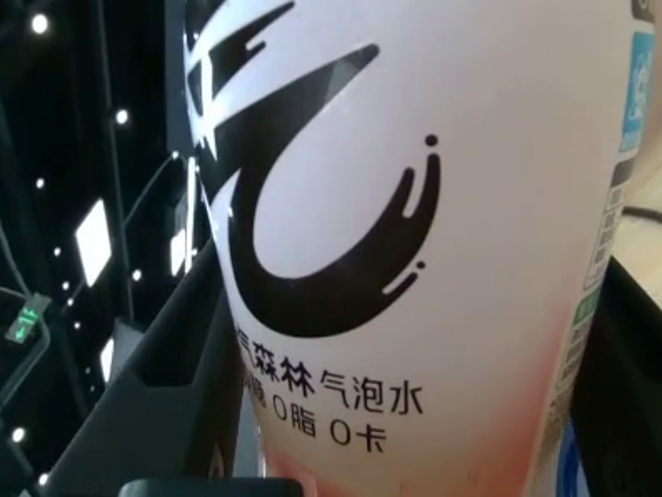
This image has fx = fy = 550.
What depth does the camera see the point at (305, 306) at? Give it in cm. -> 7.1
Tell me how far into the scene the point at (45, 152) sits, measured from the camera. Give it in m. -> 4.049
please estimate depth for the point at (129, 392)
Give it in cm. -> 8.0
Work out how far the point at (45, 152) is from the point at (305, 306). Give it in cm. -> 454.2
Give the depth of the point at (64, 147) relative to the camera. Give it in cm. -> 418.7
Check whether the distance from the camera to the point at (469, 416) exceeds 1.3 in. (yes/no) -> Yes.
